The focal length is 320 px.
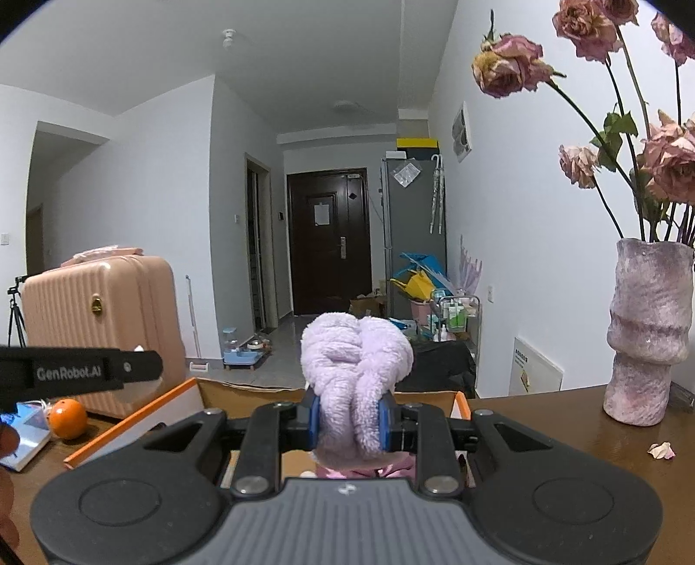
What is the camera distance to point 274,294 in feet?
12.624

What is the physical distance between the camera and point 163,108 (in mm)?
2223

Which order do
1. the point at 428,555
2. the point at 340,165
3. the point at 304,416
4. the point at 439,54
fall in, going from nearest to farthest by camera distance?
the point at 428,555, the point at 304,416, the point at 439,54, the point at 340,165

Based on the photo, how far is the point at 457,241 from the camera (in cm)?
231.2

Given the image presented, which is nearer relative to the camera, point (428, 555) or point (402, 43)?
point (428, 555)

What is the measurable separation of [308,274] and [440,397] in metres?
4.447

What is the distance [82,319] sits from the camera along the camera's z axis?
332 millimetres

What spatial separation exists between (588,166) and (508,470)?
0.442 metres

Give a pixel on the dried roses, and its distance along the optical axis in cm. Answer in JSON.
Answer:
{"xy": [508, 65], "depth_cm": 16.6}

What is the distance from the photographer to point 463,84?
1.549 m

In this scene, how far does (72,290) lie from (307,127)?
14.437 feet

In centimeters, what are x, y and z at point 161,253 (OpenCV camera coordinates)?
(-166.0, -54.0, 250.0)

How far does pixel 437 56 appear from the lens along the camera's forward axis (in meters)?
1.891

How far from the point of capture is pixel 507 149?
1146 mm

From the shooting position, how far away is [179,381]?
0.453 m

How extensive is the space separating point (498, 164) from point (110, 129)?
11.786ft

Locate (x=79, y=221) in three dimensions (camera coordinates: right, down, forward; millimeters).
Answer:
(-2926, -1002, 2501)

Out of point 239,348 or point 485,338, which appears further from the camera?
point 239,348
